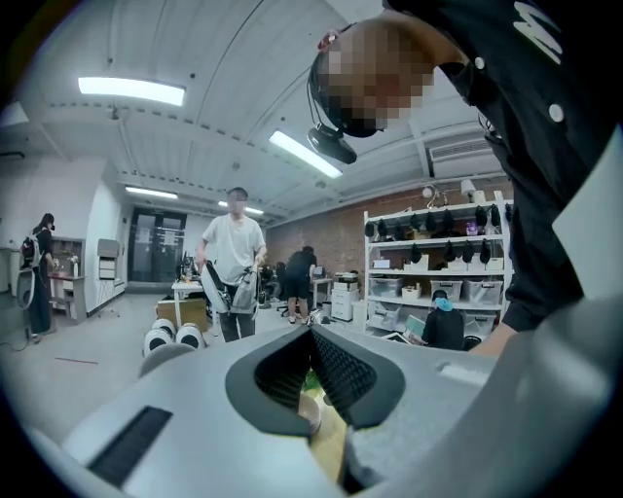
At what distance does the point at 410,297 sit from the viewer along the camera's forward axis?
1.844 metres

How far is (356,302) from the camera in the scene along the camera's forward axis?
8.784ft

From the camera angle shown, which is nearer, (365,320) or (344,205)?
(365,320)

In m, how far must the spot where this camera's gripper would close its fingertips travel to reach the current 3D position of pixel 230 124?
2.406

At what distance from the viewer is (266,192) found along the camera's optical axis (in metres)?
3.506

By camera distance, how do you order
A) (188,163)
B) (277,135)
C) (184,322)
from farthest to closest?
(188,163) → (184,322) → (277,135)

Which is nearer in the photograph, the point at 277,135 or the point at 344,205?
the point at 277,135

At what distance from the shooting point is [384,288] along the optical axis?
2053 millimetres

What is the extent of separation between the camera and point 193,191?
2.876 metres

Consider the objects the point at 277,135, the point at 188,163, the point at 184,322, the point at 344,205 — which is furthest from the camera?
the point at 344,205

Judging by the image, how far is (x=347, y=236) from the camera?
3282 millimetres

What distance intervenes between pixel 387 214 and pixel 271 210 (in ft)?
10.760

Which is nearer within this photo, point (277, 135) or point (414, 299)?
point (277, 135)

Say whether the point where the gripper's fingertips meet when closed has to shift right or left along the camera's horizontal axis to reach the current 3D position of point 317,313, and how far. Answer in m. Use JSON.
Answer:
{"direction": "right", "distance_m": 0.134}

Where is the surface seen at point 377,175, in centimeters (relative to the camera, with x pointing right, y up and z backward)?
(139.3, 148.6, -260.7)

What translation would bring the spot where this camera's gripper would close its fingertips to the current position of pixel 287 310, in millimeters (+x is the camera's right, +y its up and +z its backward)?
(-432, -1243, -2828)

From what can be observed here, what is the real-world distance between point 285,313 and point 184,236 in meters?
3.801

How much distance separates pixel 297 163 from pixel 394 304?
2.963m

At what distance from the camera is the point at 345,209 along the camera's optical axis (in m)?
3.381

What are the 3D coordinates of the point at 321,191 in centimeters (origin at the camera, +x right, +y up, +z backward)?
(31.1, 131.0, -315.4)

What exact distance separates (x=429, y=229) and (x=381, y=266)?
98.0 cm

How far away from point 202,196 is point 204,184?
13.58 inches

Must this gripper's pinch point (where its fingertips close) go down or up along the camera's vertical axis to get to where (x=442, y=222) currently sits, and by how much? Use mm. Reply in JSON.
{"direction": "up", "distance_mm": 409}

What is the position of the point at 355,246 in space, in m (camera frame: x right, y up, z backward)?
(1.049, 0.060, -3.119)

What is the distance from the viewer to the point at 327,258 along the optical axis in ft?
11.899

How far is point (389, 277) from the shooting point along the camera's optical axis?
7.138 feet

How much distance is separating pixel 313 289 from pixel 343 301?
743 millimetres
